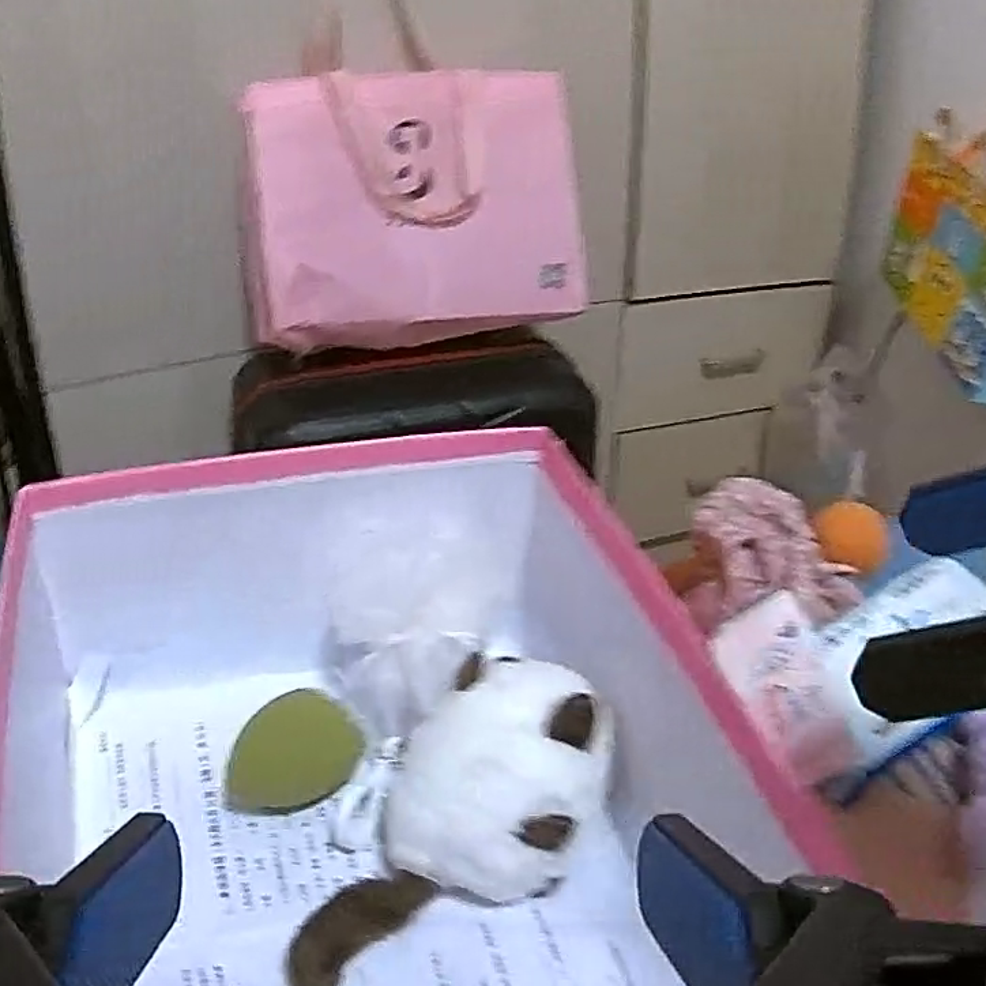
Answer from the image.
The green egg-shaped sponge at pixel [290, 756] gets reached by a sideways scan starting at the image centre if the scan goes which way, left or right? left
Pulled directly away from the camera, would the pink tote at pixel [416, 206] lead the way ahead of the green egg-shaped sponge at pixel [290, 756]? yes
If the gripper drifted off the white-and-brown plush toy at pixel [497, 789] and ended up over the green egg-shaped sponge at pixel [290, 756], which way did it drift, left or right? left
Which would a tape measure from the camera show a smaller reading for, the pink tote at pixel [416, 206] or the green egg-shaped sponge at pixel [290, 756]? the green egg-shaped sponge
